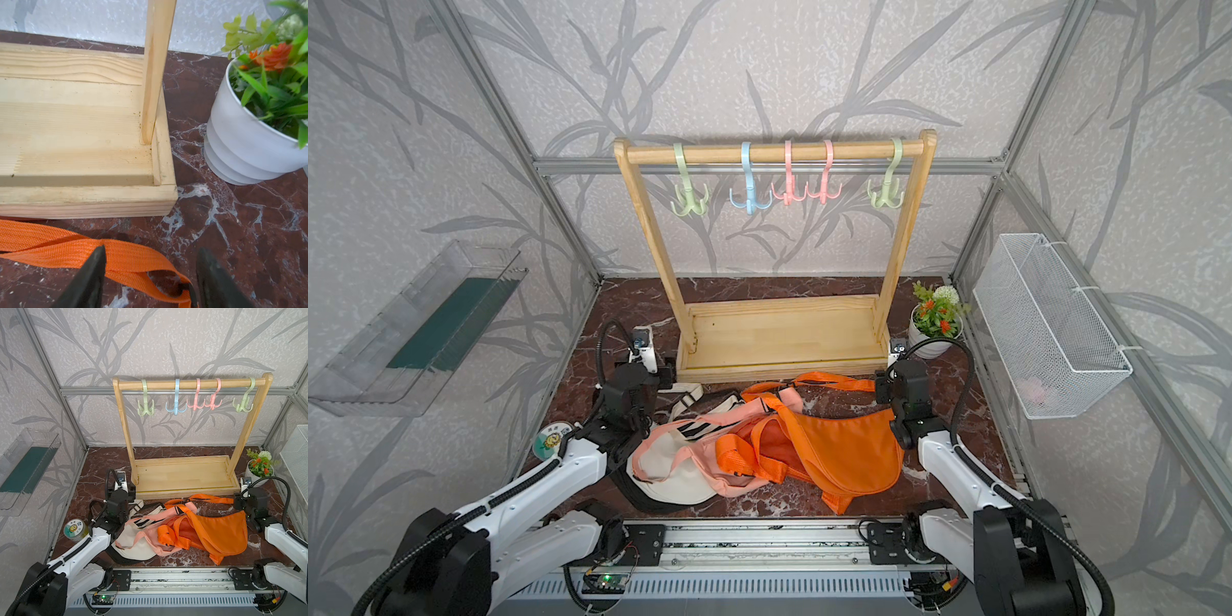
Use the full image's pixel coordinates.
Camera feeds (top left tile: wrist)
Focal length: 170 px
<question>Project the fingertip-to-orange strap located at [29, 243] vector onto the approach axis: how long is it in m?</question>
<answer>0.051</answer>
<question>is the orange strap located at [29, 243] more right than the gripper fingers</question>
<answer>No</answer>
